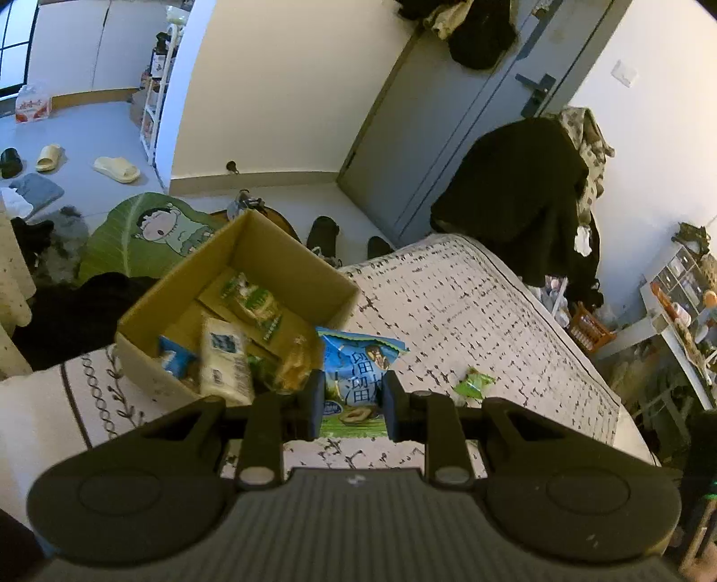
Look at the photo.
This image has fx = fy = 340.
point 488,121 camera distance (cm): 108.7
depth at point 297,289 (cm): 37.1
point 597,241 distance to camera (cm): 77.4
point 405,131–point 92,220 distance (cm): 131.2
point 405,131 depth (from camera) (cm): 135.5
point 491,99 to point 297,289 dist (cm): 117.6
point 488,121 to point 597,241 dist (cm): 63.7
